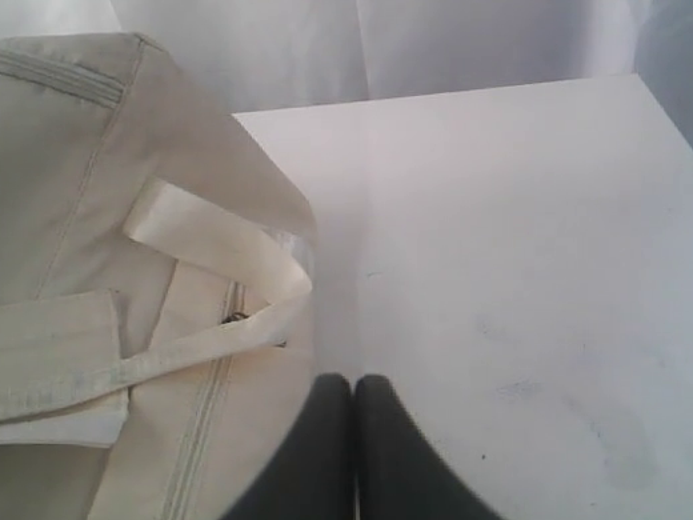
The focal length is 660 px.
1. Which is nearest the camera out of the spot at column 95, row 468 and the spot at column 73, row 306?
The spot at column 95, row 468
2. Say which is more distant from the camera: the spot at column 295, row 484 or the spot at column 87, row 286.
The spot at column 87, row 286
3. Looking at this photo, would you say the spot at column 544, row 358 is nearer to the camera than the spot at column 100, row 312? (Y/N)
N
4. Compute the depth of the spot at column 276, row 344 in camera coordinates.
Roughly 0.352 metres
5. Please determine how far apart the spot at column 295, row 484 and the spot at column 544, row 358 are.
Roughly 0.356 metres
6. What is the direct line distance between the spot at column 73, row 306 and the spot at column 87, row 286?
Roughly 0.017 metres
